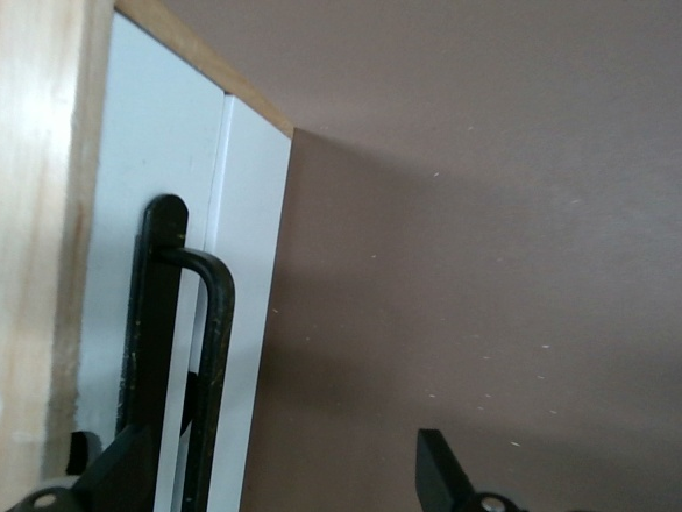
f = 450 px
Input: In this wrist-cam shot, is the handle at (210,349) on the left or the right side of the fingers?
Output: left
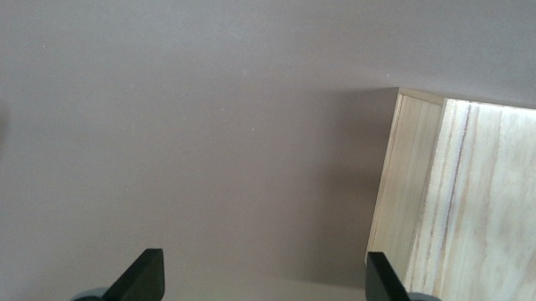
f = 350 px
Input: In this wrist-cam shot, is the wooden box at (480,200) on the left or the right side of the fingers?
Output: right
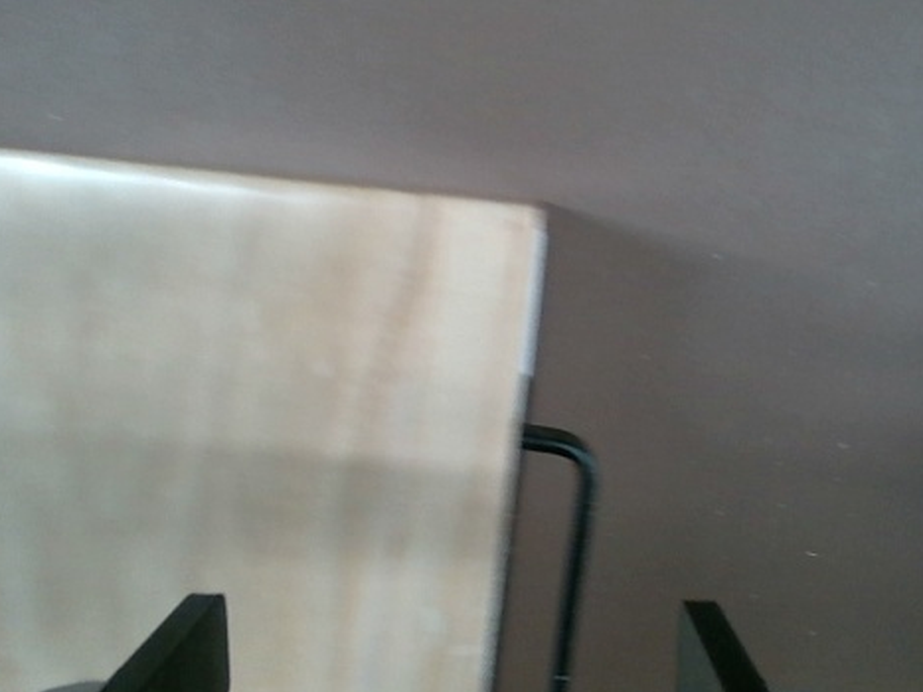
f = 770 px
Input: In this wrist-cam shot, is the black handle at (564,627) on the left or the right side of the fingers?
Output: right
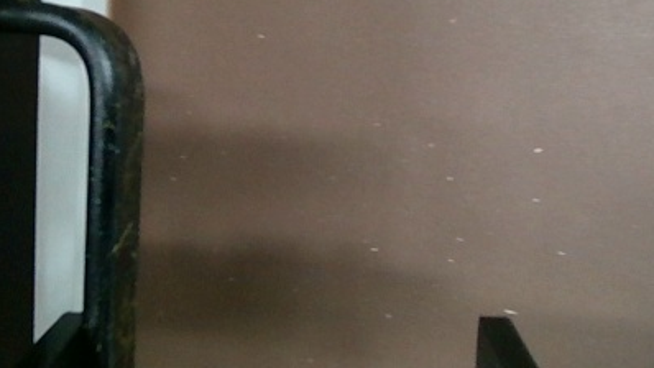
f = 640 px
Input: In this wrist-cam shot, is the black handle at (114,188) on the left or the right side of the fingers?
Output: left
